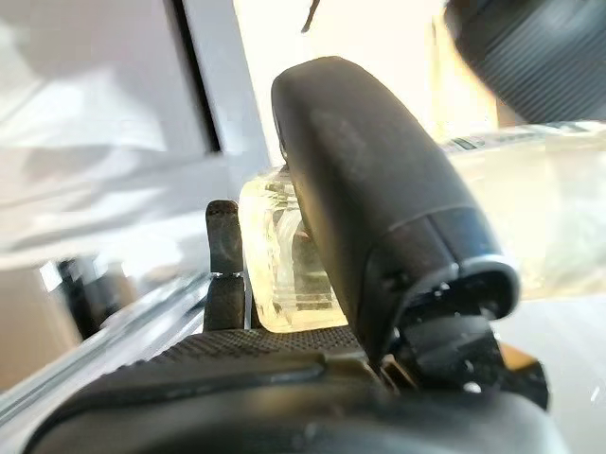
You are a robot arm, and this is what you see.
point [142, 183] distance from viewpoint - 362 mm
